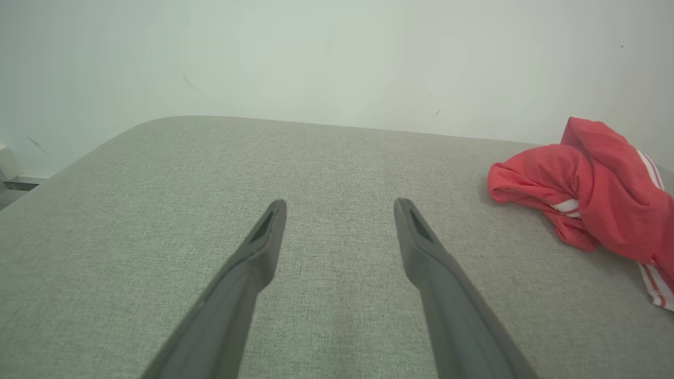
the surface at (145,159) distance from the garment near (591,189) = 495 mm
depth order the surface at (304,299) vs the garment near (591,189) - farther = the garment near (591,189)
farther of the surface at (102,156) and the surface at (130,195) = the surface at (102,156)
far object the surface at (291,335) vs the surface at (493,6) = the surface at (493,6)
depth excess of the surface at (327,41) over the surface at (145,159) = 234 mm
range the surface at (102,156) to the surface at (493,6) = 735 mm
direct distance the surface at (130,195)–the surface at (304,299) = 217 mm
